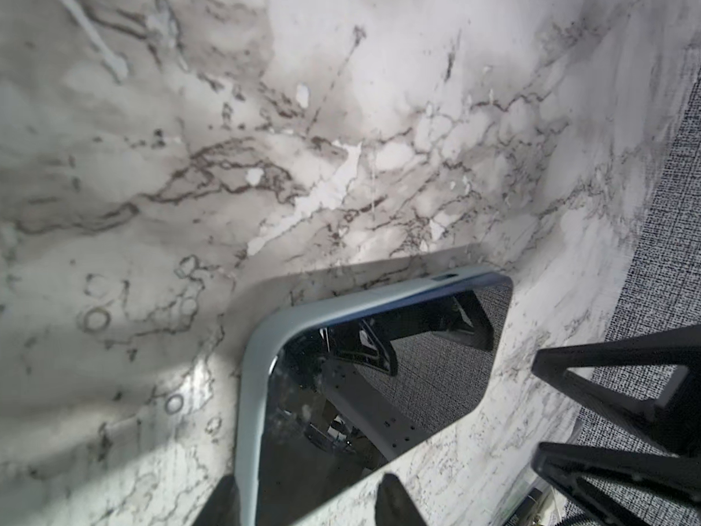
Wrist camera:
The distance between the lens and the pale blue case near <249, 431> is 107 mm.
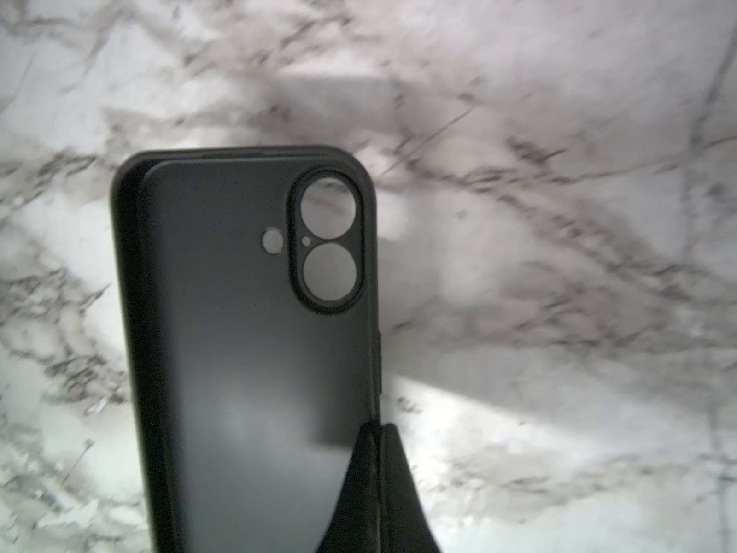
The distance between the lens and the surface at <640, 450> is 99 mm.
